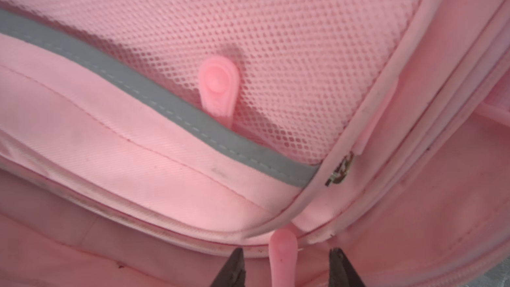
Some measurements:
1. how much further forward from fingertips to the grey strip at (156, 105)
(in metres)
0.013 m.
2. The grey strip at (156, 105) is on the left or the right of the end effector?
Left.
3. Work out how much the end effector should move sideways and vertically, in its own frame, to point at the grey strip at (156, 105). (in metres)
Left by 0.047 m and up by 0.062 m.
